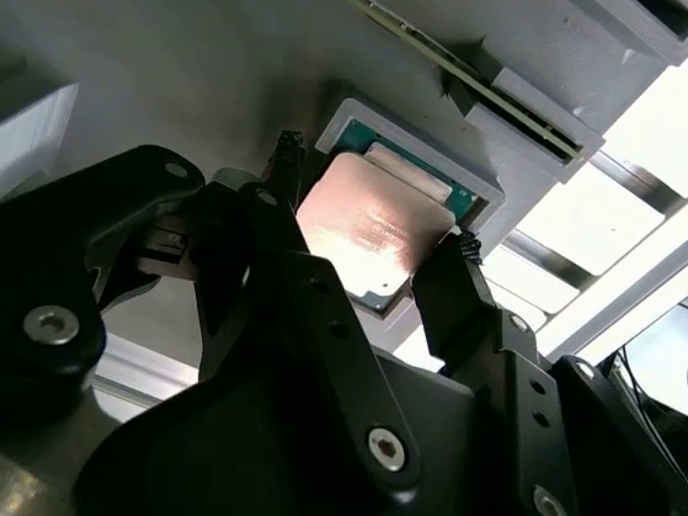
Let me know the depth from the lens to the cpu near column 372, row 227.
Looks like 0.149 meters.
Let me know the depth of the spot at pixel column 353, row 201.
Looks like 0.144 meters.
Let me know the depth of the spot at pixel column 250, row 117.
Looks like 0.145 meters.
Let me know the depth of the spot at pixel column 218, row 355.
Looks like 0.100 meters.
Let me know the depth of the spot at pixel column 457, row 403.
Looks like 0.088 meters.
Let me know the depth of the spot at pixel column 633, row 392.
Looks like 1.151 meters.
